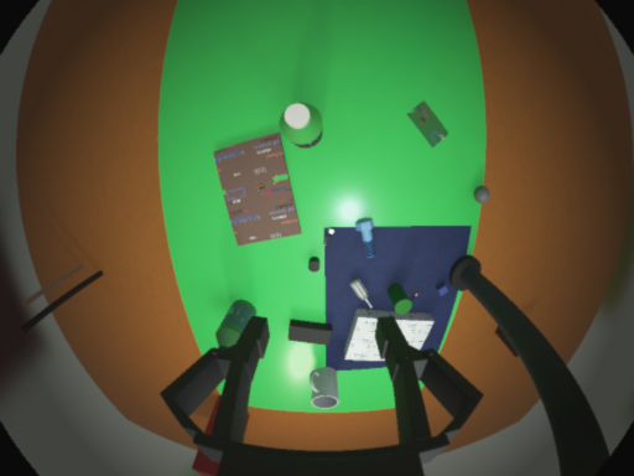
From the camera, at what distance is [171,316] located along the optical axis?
139.7 centimetres

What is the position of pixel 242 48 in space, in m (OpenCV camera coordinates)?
(-0.153, -0.386, 0.334)

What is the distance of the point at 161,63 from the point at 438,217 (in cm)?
162.1

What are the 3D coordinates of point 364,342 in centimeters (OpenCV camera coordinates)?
(11.5, 25.2, 50.0)

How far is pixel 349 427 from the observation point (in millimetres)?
1834

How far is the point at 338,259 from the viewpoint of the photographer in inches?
18.47

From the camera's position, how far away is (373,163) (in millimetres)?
407

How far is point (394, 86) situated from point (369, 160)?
16.5 centimetres

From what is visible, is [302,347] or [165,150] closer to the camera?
[165,150]

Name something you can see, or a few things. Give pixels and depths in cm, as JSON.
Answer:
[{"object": "book", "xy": [258, 190], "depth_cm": 41.7}, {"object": "bottle", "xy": [299, 120], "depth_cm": 24.4}, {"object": "cylinder", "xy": [399, 299], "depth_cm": 42.5}, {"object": "box", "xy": [310, 332], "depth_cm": 50.0}, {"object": "bolt", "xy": [365, 227], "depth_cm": 41.4}, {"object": "screwdriver", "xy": [359, 289], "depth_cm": 46.9}]

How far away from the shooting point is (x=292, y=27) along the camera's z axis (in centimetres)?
31.9

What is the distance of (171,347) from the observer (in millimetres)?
1516

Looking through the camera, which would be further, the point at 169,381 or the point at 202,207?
the point at 169,381

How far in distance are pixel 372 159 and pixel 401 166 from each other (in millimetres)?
62

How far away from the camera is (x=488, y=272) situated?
122.4 cm

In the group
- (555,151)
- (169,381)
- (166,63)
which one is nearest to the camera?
(166,63)

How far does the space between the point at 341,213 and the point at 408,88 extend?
292mm

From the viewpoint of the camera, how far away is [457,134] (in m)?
0.379
